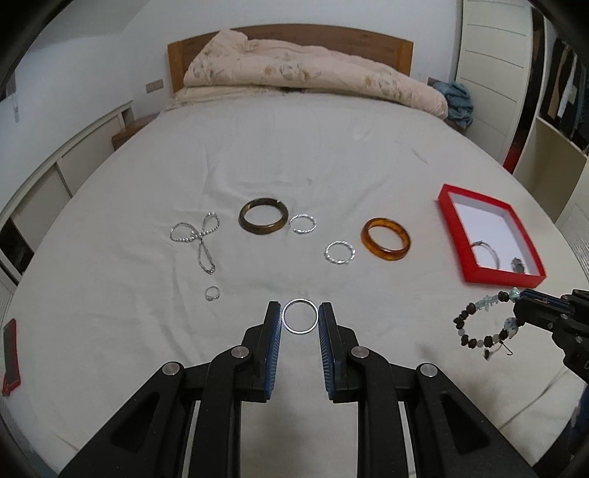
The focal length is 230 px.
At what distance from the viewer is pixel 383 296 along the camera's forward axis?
256mm

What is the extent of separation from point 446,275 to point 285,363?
9.78 inches

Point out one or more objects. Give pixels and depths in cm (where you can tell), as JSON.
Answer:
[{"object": "dark brown bangle", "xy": [263, 216]}, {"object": "amber bangle", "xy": [385, 239]}, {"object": "silver chain", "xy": [201, 235]}, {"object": "red phone", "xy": [10, 355]}, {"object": "folded beige duvet", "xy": [306, 74], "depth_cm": 96.0}, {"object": "white bed", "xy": [295, 154], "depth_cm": 49.4}]

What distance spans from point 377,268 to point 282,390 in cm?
18.9

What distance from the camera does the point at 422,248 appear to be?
309mm

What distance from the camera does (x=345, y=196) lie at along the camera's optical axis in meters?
0.385

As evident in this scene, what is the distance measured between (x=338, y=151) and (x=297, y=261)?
357 millimetres

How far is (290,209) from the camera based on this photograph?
1.179 feet

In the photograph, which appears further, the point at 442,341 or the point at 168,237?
the point at 168,237

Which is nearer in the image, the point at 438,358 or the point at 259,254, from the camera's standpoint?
the point at 438,358

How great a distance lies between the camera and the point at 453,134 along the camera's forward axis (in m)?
0.814

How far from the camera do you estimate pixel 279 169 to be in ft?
1.459

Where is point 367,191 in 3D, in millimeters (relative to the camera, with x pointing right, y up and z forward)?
(128, 109, 399)

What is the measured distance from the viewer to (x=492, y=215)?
0.367 m

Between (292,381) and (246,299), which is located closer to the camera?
(292,381)

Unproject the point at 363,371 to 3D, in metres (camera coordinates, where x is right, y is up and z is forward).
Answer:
(0.023, -0.043, 0.070)

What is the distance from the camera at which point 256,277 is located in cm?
27.4

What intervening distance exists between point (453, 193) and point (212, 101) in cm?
127.5
